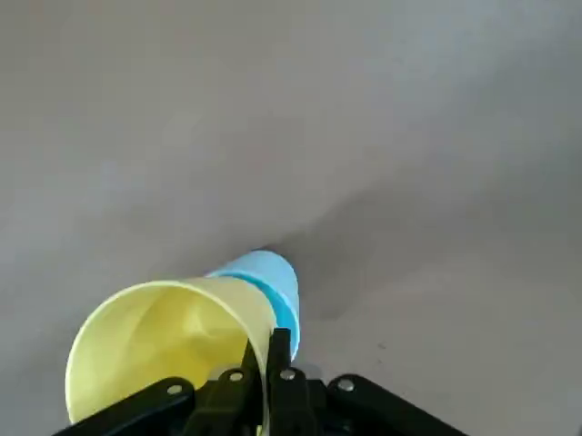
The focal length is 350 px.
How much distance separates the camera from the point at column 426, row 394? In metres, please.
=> Roughly 0.296 metres.
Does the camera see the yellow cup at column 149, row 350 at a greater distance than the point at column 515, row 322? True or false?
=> False.
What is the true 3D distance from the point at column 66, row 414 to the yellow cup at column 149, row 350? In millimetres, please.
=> Roughly 270 millimetres.
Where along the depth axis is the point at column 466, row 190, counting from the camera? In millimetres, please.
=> Roughly 262 millimetres.
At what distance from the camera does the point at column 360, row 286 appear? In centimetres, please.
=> Roughly 28.7 centimetres.
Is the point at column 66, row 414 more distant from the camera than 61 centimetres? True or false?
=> False.
